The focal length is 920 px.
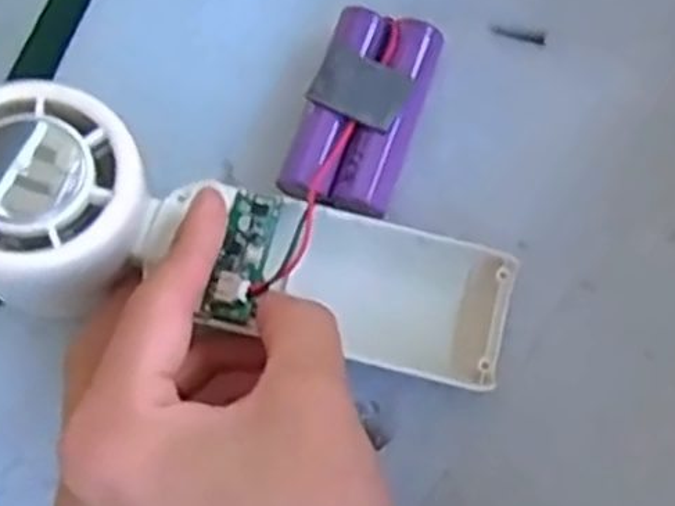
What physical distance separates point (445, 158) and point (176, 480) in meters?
0.142

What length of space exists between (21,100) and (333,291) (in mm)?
101

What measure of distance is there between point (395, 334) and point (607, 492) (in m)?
0.076

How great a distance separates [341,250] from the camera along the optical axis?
0.900ft

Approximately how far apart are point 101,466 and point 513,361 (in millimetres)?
126

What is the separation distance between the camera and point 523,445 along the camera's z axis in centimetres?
26.9

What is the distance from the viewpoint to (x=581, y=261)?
0.934ft

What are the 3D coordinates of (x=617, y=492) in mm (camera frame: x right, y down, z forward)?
(81, 69, 261)

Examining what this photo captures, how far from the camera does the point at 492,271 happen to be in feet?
0.900

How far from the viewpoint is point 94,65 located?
12.99 inches

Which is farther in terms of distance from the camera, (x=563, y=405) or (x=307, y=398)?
(x=563, y=405)

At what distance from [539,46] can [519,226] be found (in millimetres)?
68

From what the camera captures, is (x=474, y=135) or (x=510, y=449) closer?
(x=510, y=449)

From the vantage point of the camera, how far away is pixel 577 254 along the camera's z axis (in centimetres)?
28.5

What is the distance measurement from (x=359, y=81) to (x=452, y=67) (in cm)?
4.2

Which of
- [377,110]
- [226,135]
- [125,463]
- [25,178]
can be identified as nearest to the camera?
[125,463]

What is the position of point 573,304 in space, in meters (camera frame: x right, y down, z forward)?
(0.073, 0.016, 0.280)

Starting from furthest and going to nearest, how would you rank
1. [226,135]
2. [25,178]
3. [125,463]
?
[226,135]
[25,178]
[125,463]

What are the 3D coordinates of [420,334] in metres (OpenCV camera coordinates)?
(0.025, 0.024, 0.269)

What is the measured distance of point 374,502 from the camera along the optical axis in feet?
0.704

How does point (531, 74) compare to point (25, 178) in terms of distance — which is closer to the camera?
point (25, 178)

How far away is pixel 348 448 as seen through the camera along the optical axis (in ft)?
0.721

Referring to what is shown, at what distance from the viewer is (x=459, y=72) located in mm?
310
